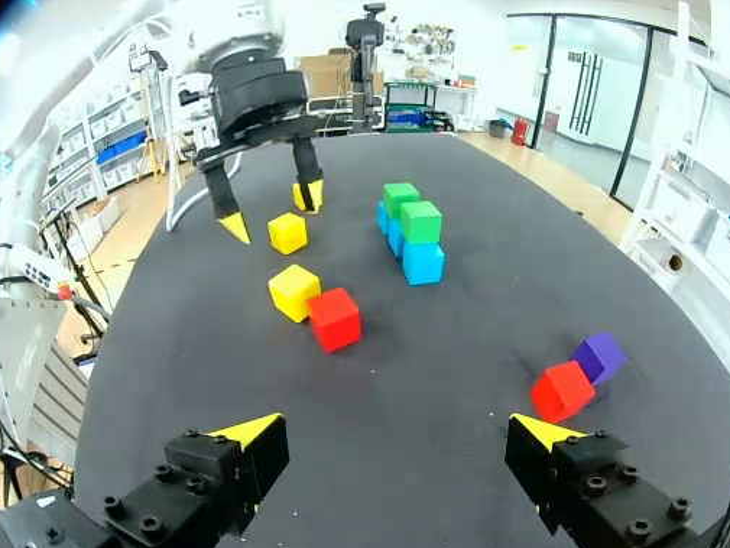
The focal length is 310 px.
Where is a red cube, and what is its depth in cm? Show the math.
Position in the image: (333, 311)
Edges: (324, 294), (346, 344)
Span in the image = sqrt((346 - 324)^2 + (344 - 294)^2) = 55 px
Real span ≈ 3.9 cm
Depth = focal length * real span / span in the image = 310 * 3.9 / 55 = 22.0 cm
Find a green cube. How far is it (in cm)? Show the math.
Position in the image: (422, 220)
Edges: (402, 222), (441, 222)
Span in the image = 441 - 402 = 39 px
Real span ≈ 3.3 cm
Depth = focal length * real span / span in the image = 310 * 3.3 / 39 = 26.2 cm
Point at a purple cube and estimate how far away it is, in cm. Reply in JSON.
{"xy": [599, 354], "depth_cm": 19.4}
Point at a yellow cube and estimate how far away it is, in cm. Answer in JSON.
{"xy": [288, 229], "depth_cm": 28.5}
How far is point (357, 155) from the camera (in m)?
0.54
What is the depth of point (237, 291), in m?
0.26
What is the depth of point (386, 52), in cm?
262.7
